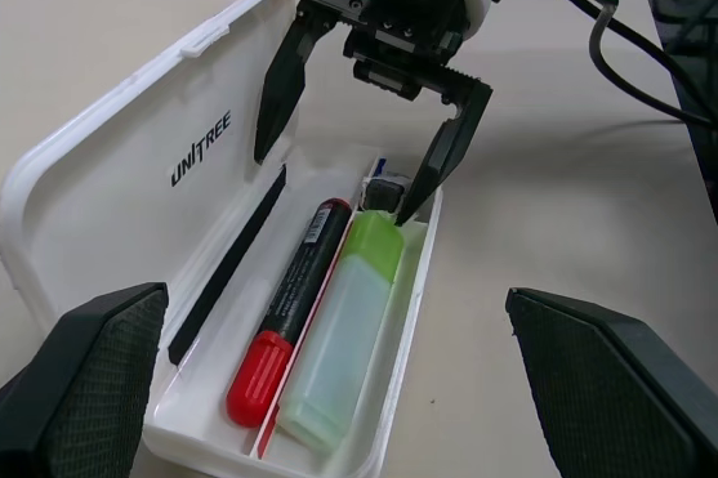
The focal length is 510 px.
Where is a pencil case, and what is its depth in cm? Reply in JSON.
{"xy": [126, 179], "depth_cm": 15.7}
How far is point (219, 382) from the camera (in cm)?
19.6
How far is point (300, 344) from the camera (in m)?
0.192
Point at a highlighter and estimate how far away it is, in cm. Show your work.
Pixel: (348, 334)
Opposite edges: (315, 318), (375, 342)
Size in the image = √((375 - 315)² + (342 - 318)²) = 65 px
True size ≈ 2.5 cm
Distance from the camera = focal length × true size / size in the image = 510 × 2.5 / 65 = 19.6 cm
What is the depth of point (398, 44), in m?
0.235
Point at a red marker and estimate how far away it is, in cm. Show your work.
Pixel: (294, 308)
Opposite edges: (271, 303), (307, 319)
Size in the image = √((307 - 271)² + (319 - 303)²) = 39 px
True size ≈ 1.5 cm
Distance from the camera = focal length × true size / size in the image = 510 × 1.5 / 39 = 19.6 cm
